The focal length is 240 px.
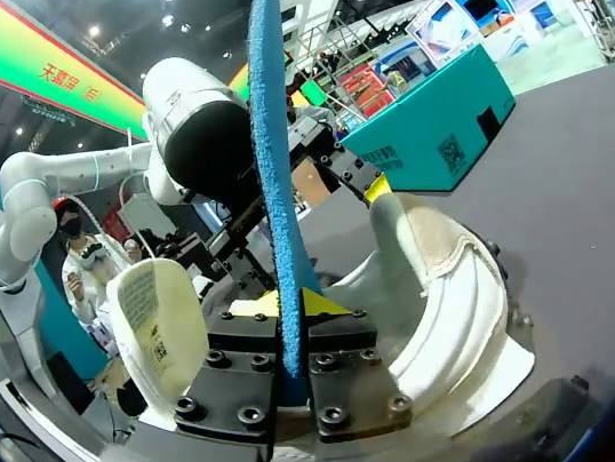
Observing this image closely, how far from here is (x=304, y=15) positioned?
531.4 cm

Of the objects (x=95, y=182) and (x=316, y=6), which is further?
(x=316, y=6)

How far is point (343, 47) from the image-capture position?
6.62 m

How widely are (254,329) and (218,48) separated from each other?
751.0 centimetres

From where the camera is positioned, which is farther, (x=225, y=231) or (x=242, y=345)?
(x=225, y=231)

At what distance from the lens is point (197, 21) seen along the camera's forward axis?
3.76 meters

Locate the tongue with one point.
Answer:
(160, 323)

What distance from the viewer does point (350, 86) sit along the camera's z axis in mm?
6486

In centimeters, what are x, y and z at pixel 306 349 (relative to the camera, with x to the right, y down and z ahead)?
(0.0, 4.4, 8.3)

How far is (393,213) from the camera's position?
10.0 cm

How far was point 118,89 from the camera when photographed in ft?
12.24

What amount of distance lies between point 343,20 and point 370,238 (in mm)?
9229

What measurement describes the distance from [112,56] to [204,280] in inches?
219.20

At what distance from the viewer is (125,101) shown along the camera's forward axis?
414.9 centimetres

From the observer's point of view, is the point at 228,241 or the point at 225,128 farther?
the point at 228,241

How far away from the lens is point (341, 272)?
0.34 m

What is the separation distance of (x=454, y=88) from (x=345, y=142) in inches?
10.60

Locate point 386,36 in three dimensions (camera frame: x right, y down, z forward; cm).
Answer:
(307.6, -691.8, 633.9)
